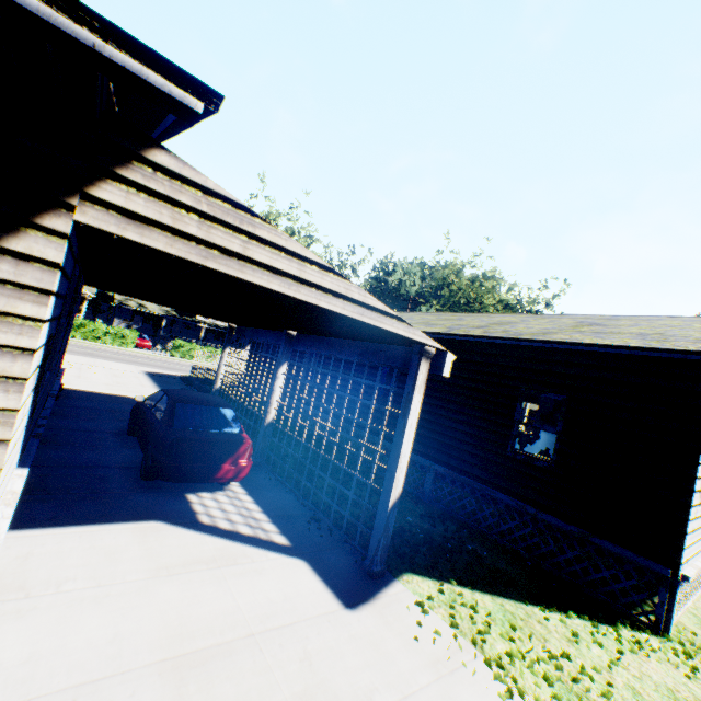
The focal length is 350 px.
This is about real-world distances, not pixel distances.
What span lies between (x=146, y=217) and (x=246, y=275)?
99cm

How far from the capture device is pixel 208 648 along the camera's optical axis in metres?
3.53

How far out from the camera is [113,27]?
1784mm

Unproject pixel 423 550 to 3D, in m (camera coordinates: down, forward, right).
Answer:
(3.85, 6.75, 1.40)

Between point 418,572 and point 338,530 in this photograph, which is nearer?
point 418,572

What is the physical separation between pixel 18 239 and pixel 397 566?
646 centimetres

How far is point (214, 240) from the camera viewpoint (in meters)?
3.41

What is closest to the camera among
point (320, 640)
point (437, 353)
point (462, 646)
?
point (320, 640)

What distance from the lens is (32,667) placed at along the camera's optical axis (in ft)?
9.70

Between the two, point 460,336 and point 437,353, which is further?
point 460,336

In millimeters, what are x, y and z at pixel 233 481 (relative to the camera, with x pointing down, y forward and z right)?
(2675, 7164, -2384)

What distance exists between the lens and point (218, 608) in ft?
13.4

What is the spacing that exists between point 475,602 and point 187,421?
6002 mm

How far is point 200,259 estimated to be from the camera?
3.36 meters

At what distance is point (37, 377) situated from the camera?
3.46m

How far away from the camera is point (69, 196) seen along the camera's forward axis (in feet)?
9.02

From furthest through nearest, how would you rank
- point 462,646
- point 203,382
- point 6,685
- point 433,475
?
point 203,382 → point 433,475 → point 462,646 → point 6,685

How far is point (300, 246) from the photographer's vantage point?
397 centimetres

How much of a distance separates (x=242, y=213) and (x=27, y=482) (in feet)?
19.8

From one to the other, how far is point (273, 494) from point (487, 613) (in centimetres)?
456

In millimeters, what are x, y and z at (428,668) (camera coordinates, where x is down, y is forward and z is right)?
(3567, 3930, 878)

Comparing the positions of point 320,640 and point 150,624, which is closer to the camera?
point 150,624

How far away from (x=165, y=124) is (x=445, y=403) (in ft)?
28.6
